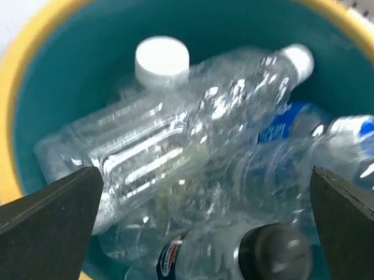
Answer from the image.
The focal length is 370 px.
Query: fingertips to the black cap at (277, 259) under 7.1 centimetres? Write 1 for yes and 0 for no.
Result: 1
